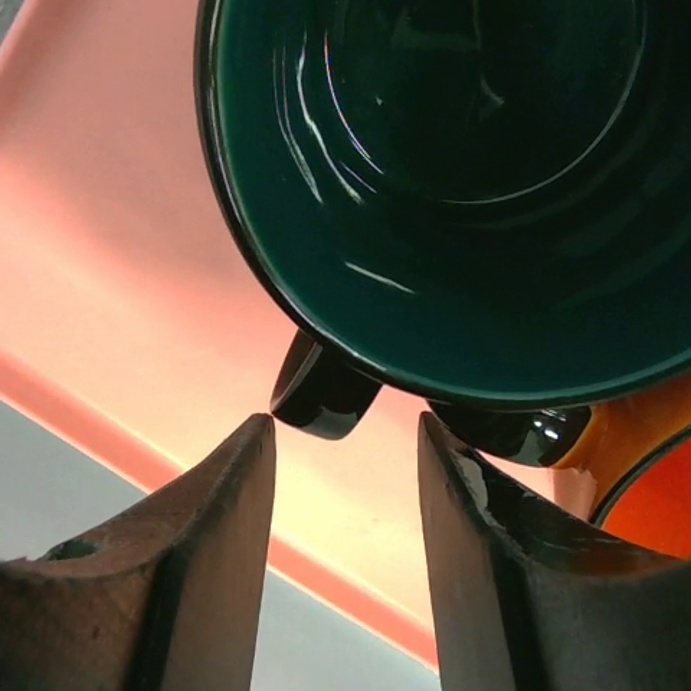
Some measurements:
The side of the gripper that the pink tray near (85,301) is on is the left.
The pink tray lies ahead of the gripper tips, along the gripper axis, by 53 millimeters.
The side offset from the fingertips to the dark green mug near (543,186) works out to 45 millimeters to the right.
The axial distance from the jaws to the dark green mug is 34 millimeters.
